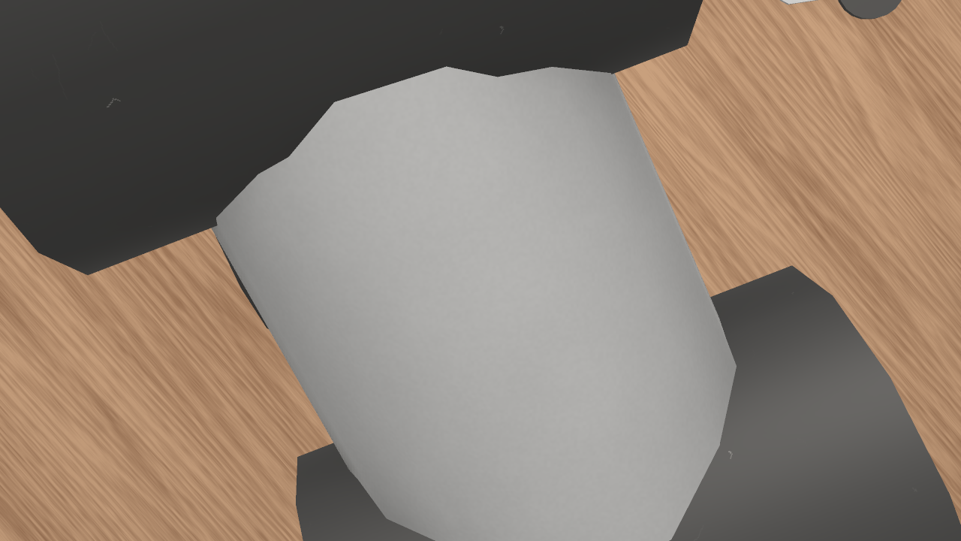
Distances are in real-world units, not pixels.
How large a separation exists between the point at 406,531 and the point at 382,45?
0.084 m

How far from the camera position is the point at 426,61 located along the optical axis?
17.9cm

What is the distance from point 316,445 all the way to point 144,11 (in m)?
0.389

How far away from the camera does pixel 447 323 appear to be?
0.192 meters

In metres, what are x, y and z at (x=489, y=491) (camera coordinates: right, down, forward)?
(0.001, 0.034, 0.204)

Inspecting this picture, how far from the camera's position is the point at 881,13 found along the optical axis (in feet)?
1.748

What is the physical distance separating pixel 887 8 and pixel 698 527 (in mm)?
377

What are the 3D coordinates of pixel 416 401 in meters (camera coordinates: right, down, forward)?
(-0.010, 0.020, 0.200)

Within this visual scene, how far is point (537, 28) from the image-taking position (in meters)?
0.181

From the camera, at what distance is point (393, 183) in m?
0.184

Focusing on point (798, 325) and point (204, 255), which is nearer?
point (798, 325)

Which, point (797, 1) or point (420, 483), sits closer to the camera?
point (420, 483)

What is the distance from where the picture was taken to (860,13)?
533 mm

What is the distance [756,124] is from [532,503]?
0.361 m

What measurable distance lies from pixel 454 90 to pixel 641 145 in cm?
4.0

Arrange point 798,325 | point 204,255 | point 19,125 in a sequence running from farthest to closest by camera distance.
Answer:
1. point 204,255
2. point 798,325
3. point 19,125

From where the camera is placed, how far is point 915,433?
21.1 cm

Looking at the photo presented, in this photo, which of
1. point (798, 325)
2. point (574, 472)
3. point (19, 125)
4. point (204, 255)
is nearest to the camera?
point (19, 125)

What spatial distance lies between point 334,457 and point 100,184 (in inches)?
3.20

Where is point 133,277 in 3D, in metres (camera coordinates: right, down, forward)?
(-0.139, 0.003, 0.530)

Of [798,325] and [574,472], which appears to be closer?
[574,472]

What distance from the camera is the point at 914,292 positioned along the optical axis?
544 mm

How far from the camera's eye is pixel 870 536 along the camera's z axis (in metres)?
0.207
